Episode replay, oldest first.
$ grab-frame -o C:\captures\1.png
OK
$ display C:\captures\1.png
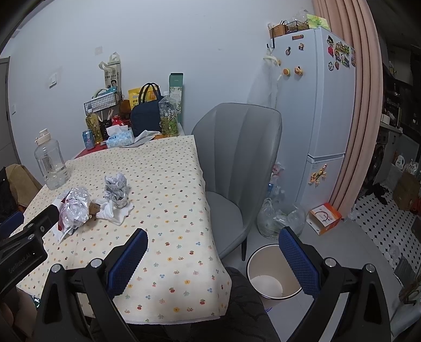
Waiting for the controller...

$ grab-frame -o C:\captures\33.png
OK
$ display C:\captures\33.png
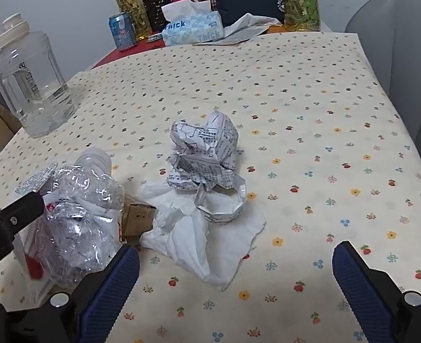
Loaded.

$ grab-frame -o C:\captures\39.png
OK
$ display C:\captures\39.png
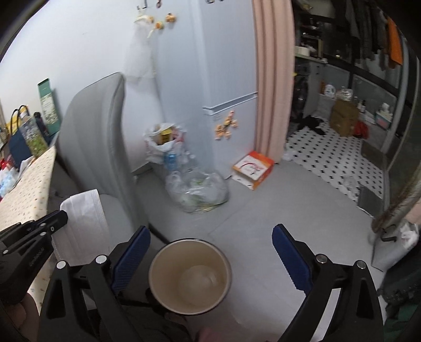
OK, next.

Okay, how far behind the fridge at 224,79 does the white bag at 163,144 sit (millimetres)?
267
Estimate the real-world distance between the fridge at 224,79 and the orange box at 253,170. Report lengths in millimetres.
640
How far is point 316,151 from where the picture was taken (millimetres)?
1381
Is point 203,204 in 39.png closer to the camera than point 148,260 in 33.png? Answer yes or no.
No
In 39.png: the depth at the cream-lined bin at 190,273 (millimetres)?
589
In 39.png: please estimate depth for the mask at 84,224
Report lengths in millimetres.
156
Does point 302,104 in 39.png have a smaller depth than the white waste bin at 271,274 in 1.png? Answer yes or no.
No
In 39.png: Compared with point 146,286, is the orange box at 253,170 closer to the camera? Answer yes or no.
No
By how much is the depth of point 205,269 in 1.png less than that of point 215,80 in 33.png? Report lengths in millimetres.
187
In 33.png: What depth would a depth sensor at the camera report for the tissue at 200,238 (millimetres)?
165
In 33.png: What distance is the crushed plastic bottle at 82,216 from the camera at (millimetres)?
172
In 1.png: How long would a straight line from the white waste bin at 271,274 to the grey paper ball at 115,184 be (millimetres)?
762
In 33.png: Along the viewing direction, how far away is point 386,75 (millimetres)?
504
